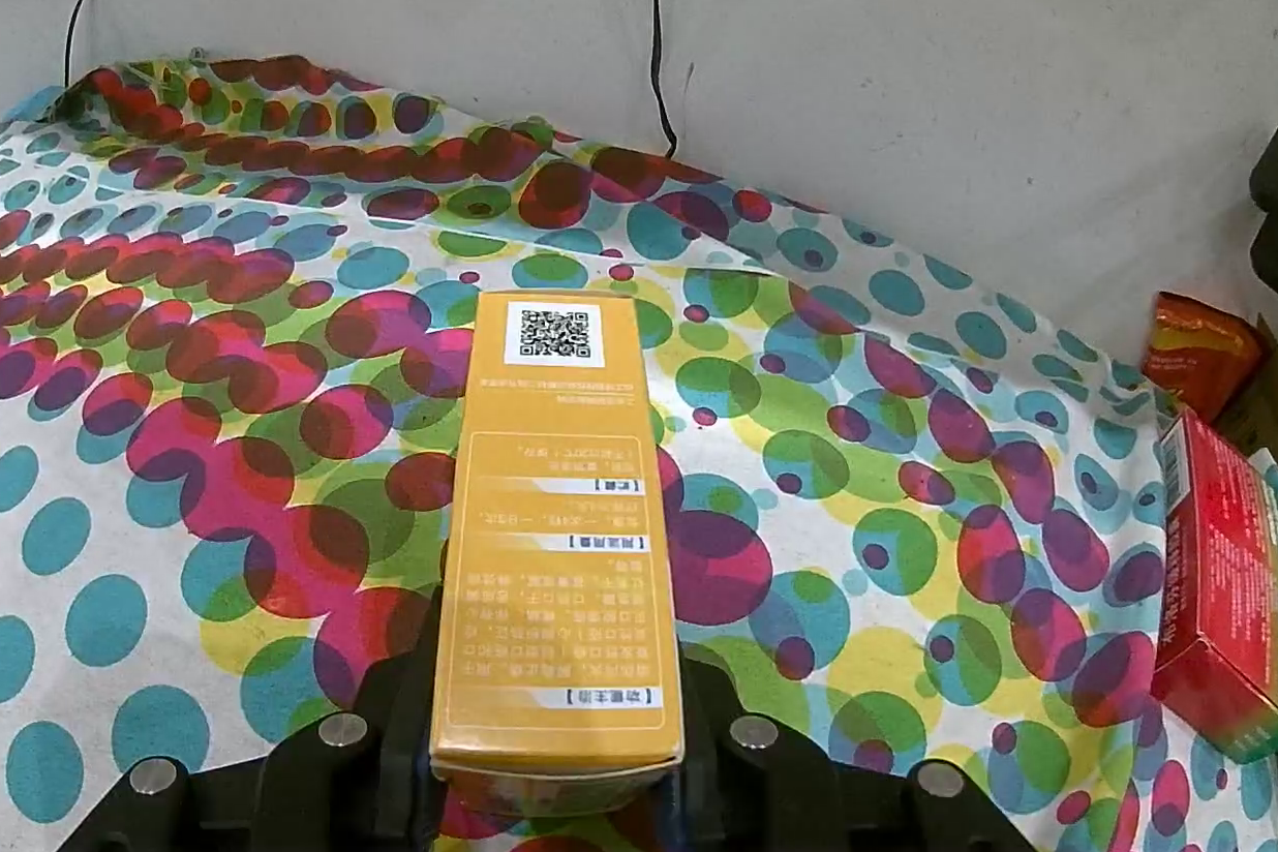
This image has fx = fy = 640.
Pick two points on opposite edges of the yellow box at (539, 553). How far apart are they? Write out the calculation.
True size ≈ 2.9 cm
Edge pixels: (448, 553), (666, 553)
Apparent size = 666 − 448 = 218 px
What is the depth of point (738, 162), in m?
0.23
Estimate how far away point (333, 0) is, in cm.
23.3
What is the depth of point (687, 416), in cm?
16.6
